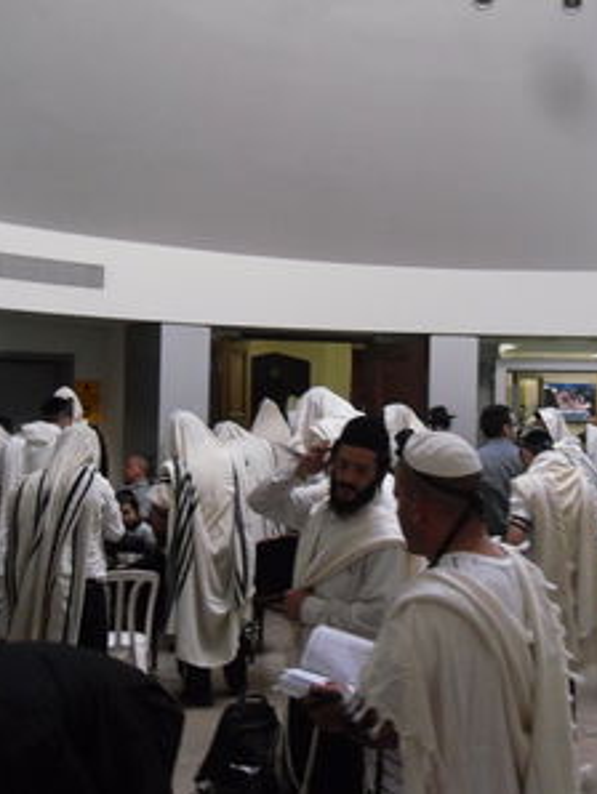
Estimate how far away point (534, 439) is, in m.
5.34
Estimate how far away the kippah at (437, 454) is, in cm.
220.0
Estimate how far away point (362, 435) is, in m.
3.34
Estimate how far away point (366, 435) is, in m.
3.34
